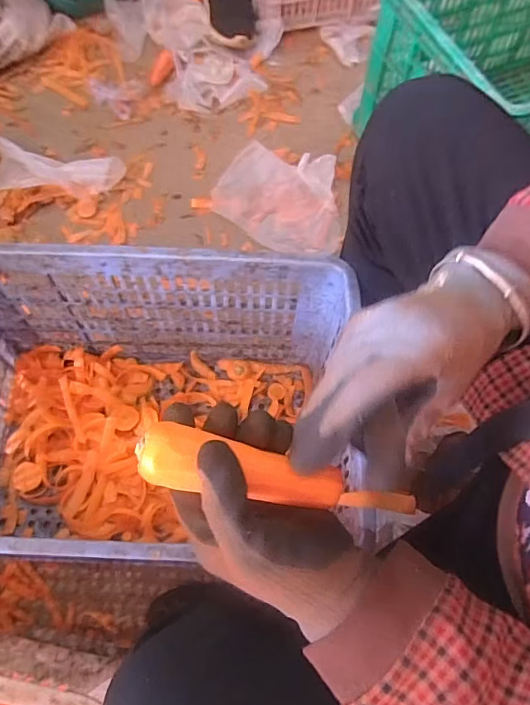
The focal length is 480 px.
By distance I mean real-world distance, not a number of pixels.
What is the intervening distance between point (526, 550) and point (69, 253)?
0.53 meters

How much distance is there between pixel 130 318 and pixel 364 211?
1.168 ft

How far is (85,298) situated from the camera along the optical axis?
637 millimetres

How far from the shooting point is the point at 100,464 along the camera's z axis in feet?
2.19

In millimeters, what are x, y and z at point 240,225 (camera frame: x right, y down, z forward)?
(-50, -221, 911)

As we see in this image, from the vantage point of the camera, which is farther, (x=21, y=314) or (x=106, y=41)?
(x=106, y=41)

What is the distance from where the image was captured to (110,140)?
1.01 m

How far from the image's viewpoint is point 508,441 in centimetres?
37.0

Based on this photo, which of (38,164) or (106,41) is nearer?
(38,164)

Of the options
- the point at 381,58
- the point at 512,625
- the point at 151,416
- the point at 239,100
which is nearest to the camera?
the point at 512,625

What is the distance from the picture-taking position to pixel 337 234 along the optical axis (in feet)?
3.01

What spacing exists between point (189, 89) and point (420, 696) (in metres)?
1.12

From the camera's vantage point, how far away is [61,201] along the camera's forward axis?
92.3cm

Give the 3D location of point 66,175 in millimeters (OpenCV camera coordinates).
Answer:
(-368, -315, 917)

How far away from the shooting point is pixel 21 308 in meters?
0.66

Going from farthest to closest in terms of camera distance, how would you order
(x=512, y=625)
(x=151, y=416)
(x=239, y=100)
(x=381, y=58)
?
(x=239, y=100) → (x=381, y=58) → (x=151, y=416) → (x=512, y=625)

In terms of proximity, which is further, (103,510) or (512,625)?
(103,510)

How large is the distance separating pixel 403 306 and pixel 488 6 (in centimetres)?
94.8

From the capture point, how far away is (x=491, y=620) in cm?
25.9

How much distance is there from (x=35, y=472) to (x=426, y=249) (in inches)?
23.51

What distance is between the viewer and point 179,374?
772 millimetres

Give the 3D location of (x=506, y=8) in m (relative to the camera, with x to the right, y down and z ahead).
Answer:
(0.424, -0.600, 0.978)

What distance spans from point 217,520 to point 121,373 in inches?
21.60
